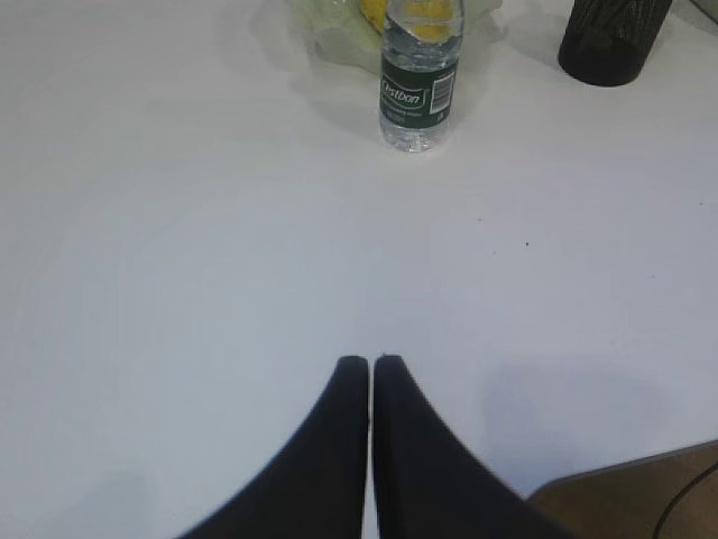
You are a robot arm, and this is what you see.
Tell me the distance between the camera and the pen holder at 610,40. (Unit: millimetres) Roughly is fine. 495 mm
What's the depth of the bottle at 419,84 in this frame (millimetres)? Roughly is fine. 419 mm
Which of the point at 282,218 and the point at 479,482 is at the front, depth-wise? The point at 479,482
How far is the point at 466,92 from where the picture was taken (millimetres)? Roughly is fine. 526 mm
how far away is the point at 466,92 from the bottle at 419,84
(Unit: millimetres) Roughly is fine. 124 mm
